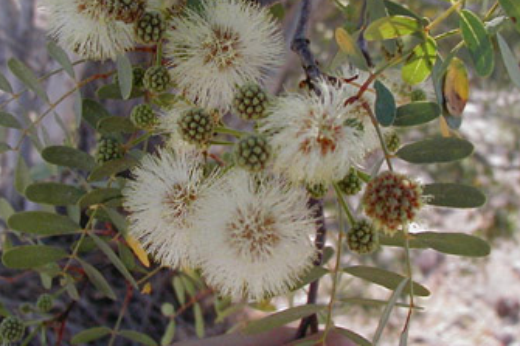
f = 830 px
If I'm looking through this camera, how far away is the yellowing leaf at column 455, row 87? Tell me briefly.
Around 15.5 cm.
How far does the camera sit from the point at column 280, row 221? Tell me briefly.
16.8 cm from the camera.
Find the distance between the yellowing leaf at column 455, row 87 and the white pompom flower at column 253, row 236. Tell me briefly.
Just about 5.2 cm.
Depth reading at the point at column 81, row 6? Tell me briefly.
Somewhere near 18.2 cm.
What's the camera depth reading for the white pompom flower at column 253, row 236? Tell me briefly.
17.2 cm from the camera.
Give me the depth of the small oval leaflet at column 436, row 149. Tell me briefly.
I'd say 16.3 cm.
